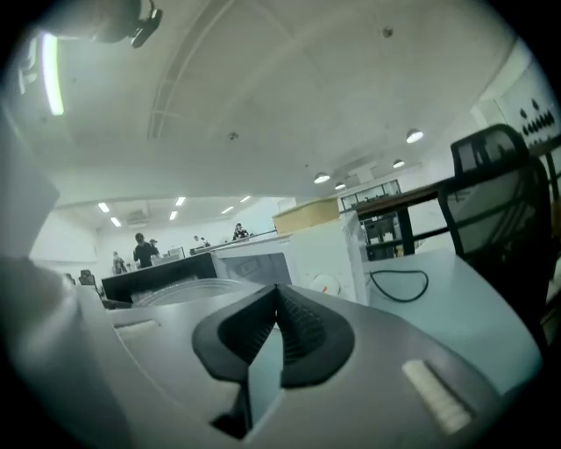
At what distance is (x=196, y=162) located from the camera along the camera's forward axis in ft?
9.429

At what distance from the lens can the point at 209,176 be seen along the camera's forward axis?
10.939 feet

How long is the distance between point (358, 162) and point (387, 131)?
6.223ft

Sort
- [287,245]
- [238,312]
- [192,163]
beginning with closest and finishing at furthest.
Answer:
[238,312]
[287,245]
[192,163]

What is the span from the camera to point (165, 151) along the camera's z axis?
2273 mm

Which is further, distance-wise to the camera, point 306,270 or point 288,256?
point 288,256

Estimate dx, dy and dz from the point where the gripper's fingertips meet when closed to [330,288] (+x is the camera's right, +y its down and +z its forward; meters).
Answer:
(0.084, 0.049, 0.074)

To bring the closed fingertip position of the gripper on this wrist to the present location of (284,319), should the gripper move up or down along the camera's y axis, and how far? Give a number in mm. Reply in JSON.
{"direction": "down", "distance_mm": 27}

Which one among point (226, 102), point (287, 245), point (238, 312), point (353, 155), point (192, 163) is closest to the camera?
point (238, 312)

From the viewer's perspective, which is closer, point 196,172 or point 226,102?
point 226,102

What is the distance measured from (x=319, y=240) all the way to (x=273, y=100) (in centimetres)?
326.8

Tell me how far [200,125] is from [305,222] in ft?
11.064

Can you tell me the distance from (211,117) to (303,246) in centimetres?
333.0

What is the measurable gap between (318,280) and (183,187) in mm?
3761

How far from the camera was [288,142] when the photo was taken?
11.639 ft

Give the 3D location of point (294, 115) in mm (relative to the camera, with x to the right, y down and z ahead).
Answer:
(389, -2528, 2686)

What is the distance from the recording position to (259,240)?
0.315 m

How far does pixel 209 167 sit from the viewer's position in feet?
10.437

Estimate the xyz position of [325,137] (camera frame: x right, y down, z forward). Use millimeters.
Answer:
(1431, -2548, 3545)

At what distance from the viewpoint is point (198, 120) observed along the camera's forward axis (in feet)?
7.074

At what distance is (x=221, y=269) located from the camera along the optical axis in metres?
0.460

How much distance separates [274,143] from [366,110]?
2.696 m

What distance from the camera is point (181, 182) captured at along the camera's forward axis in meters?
2.864

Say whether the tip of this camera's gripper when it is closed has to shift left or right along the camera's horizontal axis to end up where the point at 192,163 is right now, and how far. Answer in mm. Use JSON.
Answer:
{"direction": "left", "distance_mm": 2138}

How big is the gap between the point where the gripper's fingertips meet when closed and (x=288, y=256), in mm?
168

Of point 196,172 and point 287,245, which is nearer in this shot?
point 287,245

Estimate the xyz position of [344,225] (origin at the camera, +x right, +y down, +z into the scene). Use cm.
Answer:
(9.5, 0.7, 18.0)
